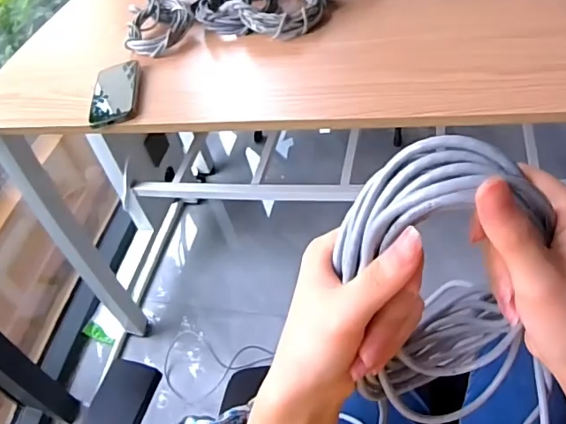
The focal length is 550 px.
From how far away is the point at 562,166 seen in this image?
1906 millimetres

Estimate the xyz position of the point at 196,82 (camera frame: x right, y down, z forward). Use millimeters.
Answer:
(-124, -179, 743)

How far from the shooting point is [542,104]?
56.9 cm

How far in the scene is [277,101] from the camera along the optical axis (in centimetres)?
66.1

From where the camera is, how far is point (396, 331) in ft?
0.84

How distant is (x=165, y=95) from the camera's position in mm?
733

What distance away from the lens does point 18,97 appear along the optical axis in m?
0.82

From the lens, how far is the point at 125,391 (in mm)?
555

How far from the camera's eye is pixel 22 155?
952 mm

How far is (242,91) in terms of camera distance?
0.70 m
